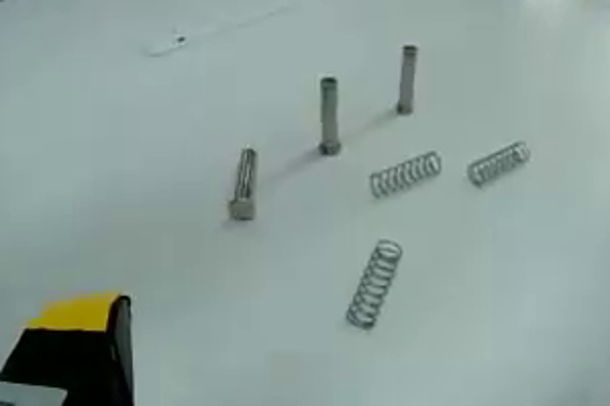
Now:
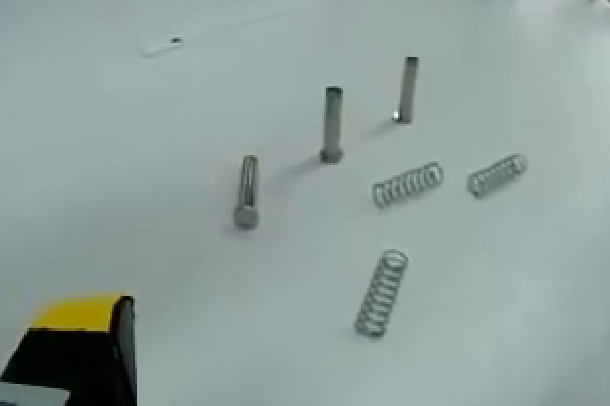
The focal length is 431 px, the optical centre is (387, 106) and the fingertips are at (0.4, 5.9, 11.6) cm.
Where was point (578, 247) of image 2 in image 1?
[584, 237]
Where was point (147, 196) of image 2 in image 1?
[144, 190]
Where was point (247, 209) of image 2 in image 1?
[244, 201]
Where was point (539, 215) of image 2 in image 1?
[543, 204]
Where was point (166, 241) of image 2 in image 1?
[160, 234]
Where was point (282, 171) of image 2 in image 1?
[281, 164]
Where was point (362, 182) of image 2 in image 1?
[359, 173]
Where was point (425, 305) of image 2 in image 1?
[421, 297]
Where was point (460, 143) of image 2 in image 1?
[461, 132]
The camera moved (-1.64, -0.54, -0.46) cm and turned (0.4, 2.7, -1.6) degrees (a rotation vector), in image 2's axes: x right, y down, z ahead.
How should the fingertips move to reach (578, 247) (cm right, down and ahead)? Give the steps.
Same point in image 1: (584, 237)
Lens distortion: too large to triangulate
Estimated depth ≈ 26.1 cm
Right of the camera ≈ 12.9 cm
Down from the camera ≈ 9.6 cm
Offset = (right, down, depth) − fingertips = (12.9, 9.6, 26.1) − (0.4, 5.9, 11.6) = (12.5, 3.7, 14.5) cm
If I closed now, would that point be between the fingertips? no
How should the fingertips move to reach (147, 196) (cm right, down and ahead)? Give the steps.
Same point in image 1: (144, 190)
Lens distortion: large, but it has little effect on this depth
With the camera's turn undone = (144, 190) rotated by (-0.4, -2.7, 1.6) degrees = (114, 188)
Shift in x = 114 − 147 = -33 px
Pixels from centre = 114 − 387 = -273 px
Depth = (focal length × move right − pixels from centre × move ahead) / shift = (431 × (-1.64) − (-273) × (-0.46)) / (-33) = (-706.84 − 125.58) / (-33) = -832.42 / (-33) = 25.2 cm
Right of the camera ≈ -16.0 cm
Down from the camera ≈ 6.0 cm
Offset = (right, down, depth) − fingertips = (-16.0, 6.0, 25.2) − (0.4, 5.9, 11.6) = (-16.4, 0.1, 13.6) cm
If I closed now, would that point be between the fingertips? no
